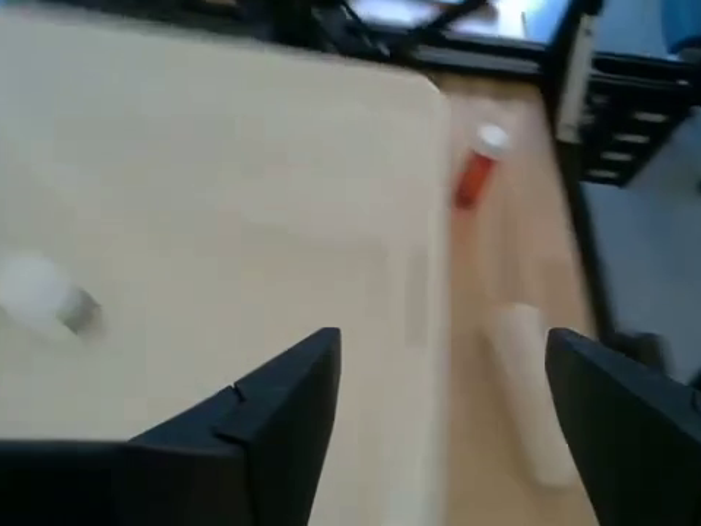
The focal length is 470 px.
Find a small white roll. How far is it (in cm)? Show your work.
Pixel: (516, 328)
Edges: (512, 303), (549, 485)
Span in the image = √((549 − 512)² + (485 − 303)²) = 186 px
Real span ≈ 16.8 cm
Depth = focal length × real span / span in the image = 470 × 16.8 / 186 = 42.5 cm
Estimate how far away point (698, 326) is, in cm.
142.5
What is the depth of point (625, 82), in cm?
77.9
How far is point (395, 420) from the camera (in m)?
0.42
